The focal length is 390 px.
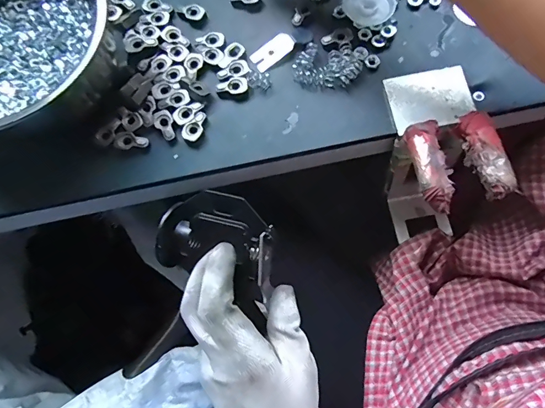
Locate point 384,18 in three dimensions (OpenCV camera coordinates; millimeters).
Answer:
(109, -178, 370)

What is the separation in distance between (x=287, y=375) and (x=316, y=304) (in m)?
0.221

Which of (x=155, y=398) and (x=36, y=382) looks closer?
(x=155, y=398)

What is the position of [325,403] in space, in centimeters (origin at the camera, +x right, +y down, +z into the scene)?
(6.0, 22.3, 42.3)

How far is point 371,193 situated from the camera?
1.499ft

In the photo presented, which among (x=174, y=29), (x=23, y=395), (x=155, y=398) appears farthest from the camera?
(x=23, y=395)

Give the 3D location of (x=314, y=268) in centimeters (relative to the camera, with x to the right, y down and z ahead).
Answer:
(5.2, 7.9, 47.1)

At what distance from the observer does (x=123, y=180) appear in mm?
362

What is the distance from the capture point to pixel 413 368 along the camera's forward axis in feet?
1.200

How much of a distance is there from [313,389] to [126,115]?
0.283 meters

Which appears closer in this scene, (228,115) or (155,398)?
(228,115)

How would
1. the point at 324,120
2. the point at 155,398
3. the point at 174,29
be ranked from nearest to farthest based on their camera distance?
the point at 324,120
the point at 174,29
the point at 155,398

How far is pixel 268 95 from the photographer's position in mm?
370

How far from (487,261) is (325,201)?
0.639 feet

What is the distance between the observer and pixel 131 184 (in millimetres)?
363

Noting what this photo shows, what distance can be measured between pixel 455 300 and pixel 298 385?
239 mm

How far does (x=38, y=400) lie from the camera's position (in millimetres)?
511

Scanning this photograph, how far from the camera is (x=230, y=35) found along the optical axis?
39.6 centimetres

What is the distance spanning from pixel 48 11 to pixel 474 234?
0.476 meters

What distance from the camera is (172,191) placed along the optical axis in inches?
15.86

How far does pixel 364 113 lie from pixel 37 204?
299 millimetres

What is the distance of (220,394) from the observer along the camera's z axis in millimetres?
248

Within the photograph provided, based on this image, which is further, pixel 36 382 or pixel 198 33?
pixel 36 382
